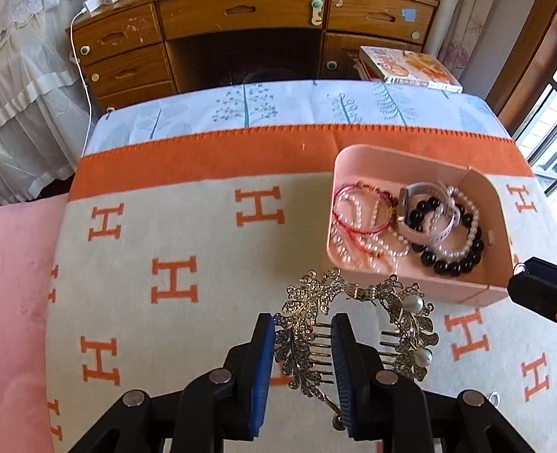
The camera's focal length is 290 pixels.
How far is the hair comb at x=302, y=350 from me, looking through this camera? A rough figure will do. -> 12 cm
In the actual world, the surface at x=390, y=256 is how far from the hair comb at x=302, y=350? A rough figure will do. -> 16 cm
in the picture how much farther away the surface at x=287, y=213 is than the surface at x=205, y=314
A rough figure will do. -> 4 cm
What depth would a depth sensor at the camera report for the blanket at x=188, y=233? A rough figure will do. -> 27 cm
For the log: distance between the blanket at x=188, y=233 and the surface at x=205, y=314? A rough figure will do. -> 8 cm
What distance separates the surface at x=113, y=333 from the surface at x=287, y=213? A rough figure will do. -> 20 cm
